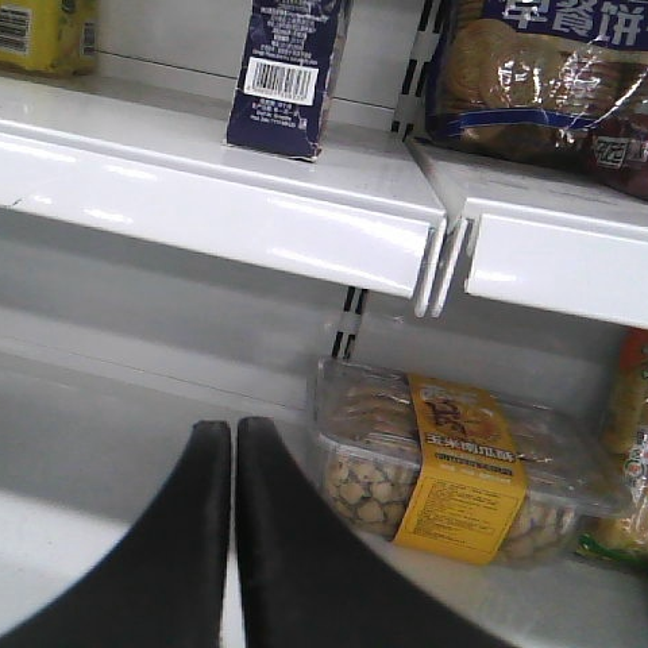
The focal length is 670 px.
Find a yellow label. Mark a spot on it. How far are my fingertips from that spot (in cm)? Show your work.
Where the fingertips would meet: pixel (229, 469), depth ≈ 12.0 cm
Yellow label: pixel (462, 466), depth ≈ 47.5 cm
Forward = object depth - fingertip depth = 47.5 - 12.0 = 35.5 cm
Right of the fingertips ≈ 16.4 cm
Down from the fingertips ≈ 8.6 cm
Total distance = √(forward² + right² + down²) = √(35.5² + 16.4² + 8.6²) = 40.0 cm
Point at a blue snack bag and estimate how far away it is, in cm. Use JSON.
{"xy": [547, 81], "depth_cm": 43.6}
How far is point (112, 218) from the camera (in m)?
0.259
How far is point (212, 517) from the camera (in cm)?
8.5
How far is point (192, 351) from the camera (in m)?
0.665
